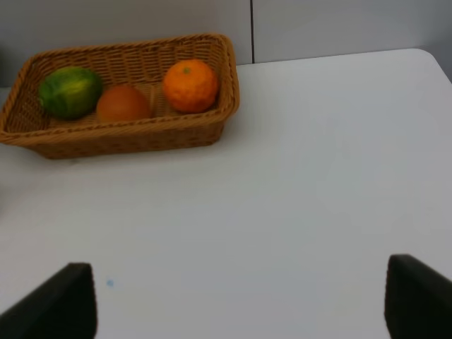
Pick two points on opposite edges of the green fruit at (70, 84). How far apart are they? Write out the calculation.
Real size: about 7.2 cm
Opposite edges: (70, 66), (70, 119)
Apparent size = 119 - 66 = 53 px
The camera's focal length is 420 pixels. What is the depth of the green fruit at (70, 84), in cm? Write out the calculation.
Distance from the camera = focal length * real size / apparent size = 420 * 7.2 / 53 = 57.1 cm
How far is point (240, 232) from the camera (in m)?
0.47
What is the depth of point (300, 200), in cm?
49.3
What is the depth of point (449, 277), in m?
0.10
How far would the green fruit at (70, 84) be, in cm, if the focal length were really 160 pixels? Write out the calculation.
Distance from the camera = focal length * real size / apparent size = 160 * 7.2 / 53 = 21.7 cm
